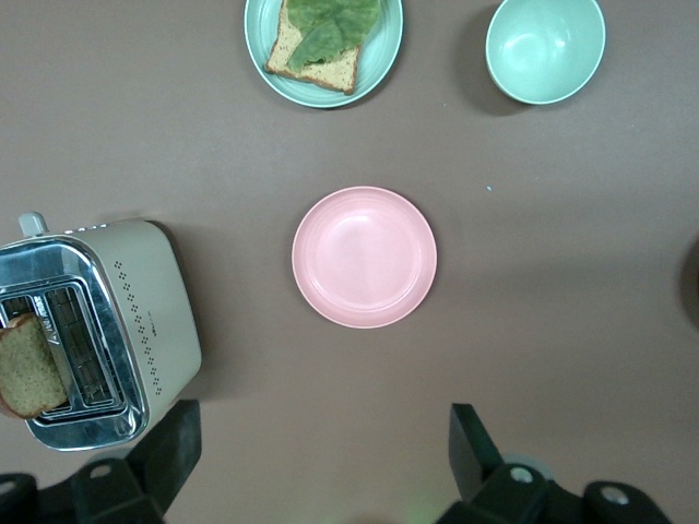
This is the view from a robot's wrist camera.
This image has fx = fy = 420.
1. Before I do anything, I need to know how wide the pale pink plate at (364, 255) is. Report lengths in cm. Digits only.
20.2
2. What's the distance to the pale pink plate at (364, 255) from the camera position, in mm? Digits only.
602
